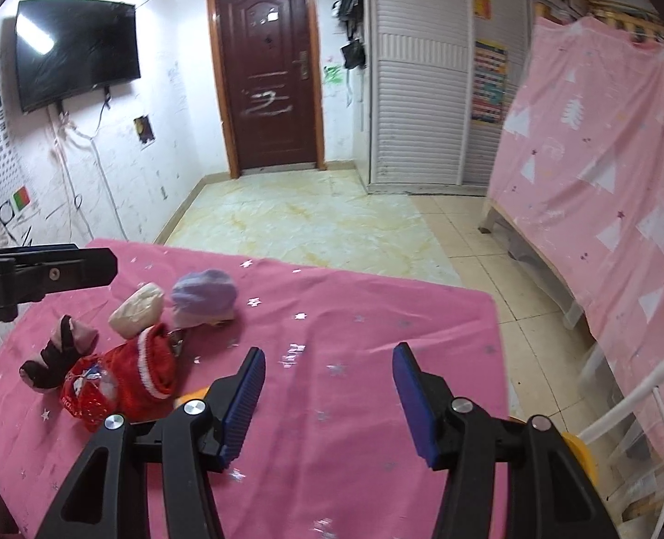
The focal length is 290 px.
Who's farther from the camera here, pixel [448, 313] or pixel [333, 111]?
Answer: pixel [333, 111]
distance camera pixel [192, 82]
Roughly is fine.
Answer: 1.9 meters
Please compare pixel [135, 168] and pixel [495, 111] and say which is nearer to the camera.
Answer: pixel [135, 168]
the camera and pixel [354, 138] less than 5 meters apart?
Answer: yep
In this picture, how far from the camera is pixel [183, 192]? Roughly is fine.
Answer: 2.1 meters
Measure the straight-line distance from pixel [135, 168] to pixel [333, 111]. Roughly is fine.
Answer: 1.7 meters
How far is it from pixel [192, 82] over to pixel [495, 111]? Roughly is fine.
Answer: 2.6 meters
